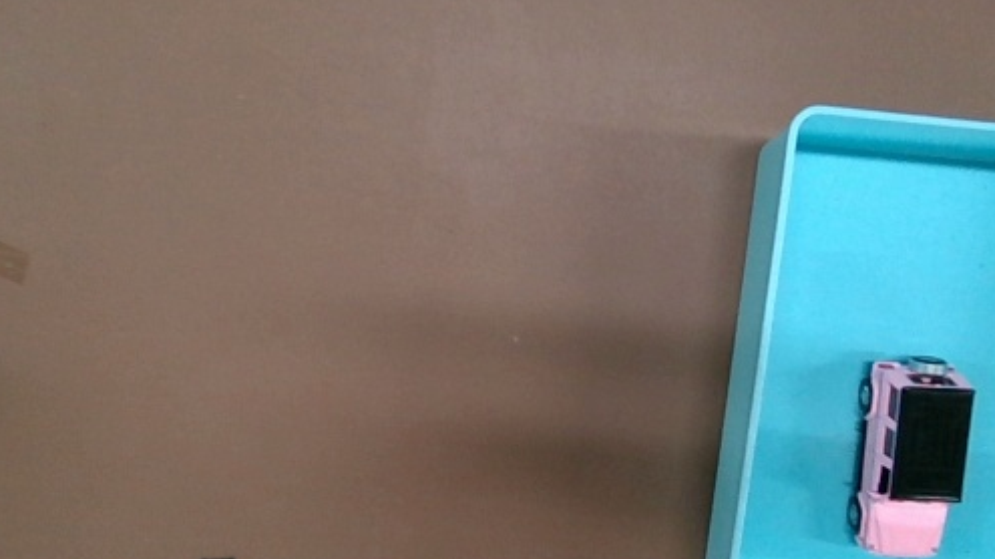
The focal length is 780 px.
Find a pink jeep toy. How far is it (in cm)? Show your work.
Pixel: (915, 401)
Edge pixels: (901, 555), (920, 356)
Apparent size = √((920 − 901)² + (555 − 356)²) = 200 px
Real size ≈ 12.7 cm
Distance = focal length × real size ÷ apparent size = 780 × 12.7 ÷ 200 = 49.5 cm
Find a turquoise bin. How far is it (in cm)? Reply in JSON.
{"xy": [991, 248], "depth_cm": 49.1}
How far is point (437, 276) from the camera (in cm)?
51.2
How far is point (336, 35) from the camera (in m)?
0.494
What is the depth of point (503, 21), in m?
0.488
